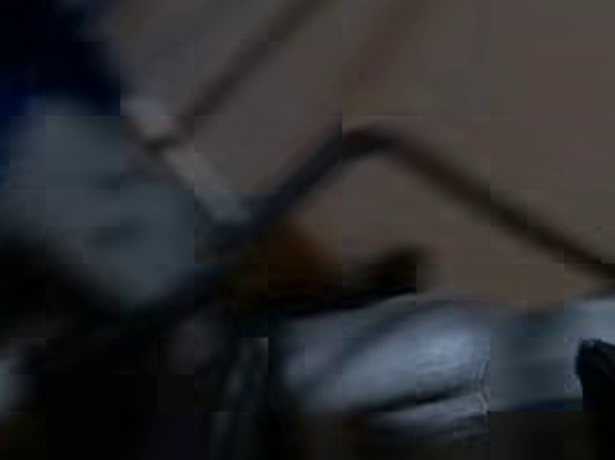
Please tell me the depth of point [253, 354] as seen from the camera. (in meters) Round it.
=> 0.11m.
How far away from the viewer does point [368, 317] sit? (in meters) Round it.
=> 0.25m.
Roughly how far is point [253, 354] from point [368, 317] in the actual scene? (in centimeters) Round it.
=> 15cm.
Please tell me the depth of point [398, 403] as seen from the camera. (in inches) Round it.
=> 9in.
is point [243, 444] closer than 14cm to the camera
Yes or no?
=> Yes.
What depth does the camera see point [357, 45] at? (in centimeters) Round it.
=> 93cm.
